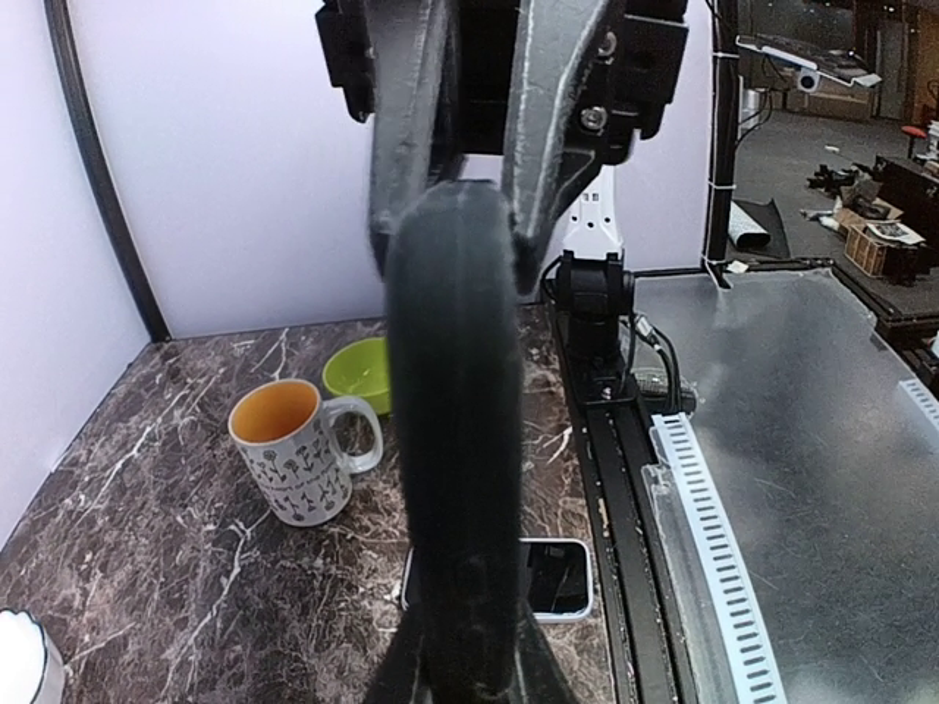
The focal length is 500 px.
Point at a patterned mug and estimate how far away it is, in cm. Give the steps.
Location: (288, 409)
Edge pixels: (279, 381), (346, 503)
Apparent span = √((346 − 279)² + (503 − 381)²) = 139 px
Actual span ≈ 13.2 cm
Distance from the camera = focal length × actual span ÷ apparent span = 500 × 13.2 ÷ 139 = 47.5 cm
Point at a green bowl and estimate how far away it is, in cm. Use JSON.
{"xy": [357, 370], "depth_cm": 61.0}
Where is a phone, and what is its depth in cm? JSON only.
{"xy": [555, 575], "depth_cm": 37.3}
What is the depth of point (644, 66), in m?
0.13
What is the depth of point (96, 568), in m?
0.41
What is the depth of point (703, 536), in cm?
38.2
